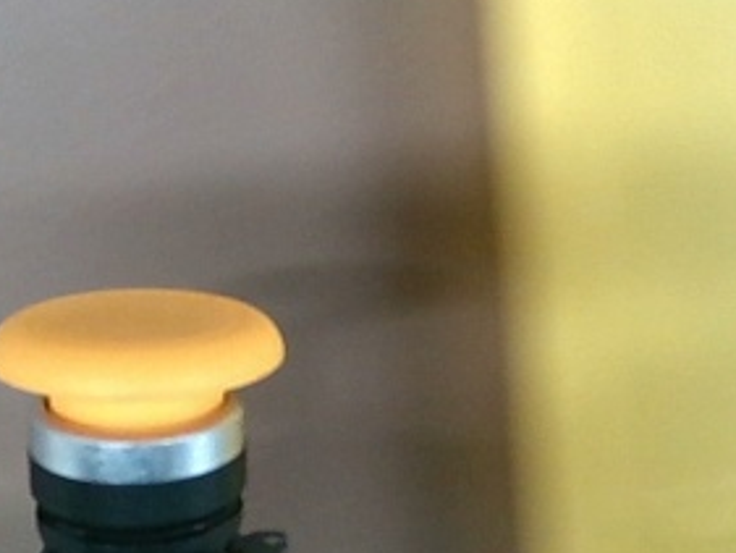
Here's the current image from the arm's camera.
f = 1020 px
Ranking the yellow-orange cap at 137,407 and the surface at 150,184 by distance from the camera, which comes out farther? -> surface at 150,184
